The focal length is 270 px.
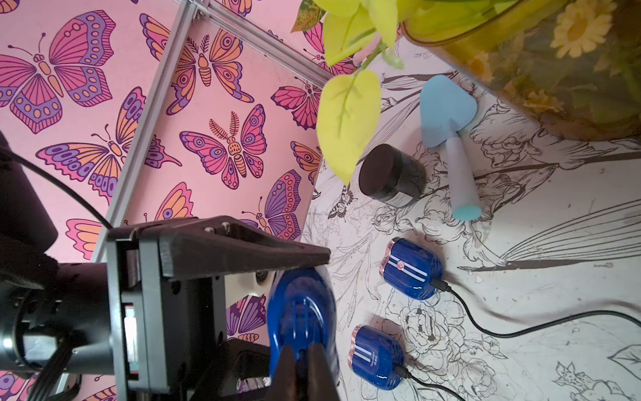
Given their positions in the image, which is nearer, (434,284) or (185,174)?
(434,284)

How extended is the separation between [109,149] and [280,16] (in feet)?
1.52

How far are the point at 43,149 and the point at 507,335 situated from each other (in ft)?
2.52

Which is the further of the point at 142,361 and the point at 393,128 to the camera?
the point at 393,128

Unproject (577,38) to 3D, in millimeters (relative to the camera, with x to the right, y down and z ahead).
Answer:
(137, -80, 157)

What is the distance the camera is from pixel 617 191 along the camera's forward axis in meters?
0.21

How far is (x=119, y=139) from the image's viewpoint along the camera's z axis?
21.36 inches

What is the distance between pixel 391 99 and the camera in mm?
493

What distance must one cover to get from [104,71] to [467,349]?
0.76m

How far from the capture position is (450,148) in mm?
329

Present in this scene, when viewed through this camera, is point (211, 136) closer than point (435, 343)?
No

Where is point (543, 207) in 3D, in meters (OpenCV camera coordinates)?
(0.194, 0.006, 0.250)

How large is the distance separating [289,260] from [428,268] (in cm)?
21.3

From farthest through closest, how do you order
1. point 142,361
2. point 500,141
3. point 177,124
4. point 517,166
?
point 177,124, point 500,141, point 517,166, point 142,361

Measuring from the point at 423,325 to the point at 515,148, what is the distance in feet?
0.65

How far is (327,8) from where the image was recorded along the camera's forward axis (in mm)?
155

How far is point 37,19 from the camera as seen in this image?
1.585ft

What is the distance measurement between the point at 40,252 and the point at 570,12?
29.8cm

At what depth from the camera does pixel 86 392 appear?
50.6cm

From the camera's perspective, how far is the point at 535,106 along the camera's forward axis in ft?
0.70

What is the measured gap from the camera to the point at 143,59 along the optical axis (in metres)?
0.57

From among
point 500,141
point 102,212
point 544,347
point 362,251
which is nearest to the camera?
point 544,347

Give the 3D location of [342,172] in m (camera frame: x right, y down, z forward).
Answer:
(0.009, -0.011, 0.119)
